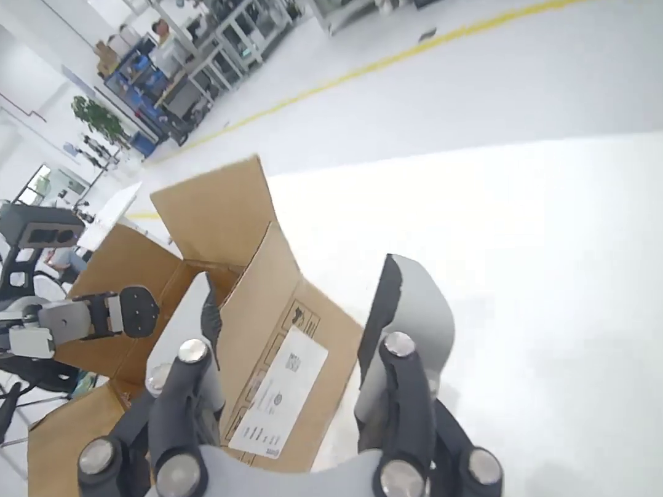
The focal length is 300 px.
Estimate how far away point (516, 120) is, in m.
1.19
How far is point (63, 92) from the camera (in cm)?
508.9
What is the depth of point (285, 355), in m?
0.28
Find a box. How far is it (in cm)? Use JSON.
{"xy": [262, 299], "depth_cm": 24.1}
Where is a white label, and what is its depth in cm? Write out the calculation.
Pixel: (262, 432)
Edges: (252, 452), (312, 339)
Apparent size = √((312 - 252)² + (452 - 339)²) = 128 px
True size ≈ 11.6 cm
Distance from the camera = focal length × true size / apparent size = 300 × 11.6 / 128 = 27.2 cm
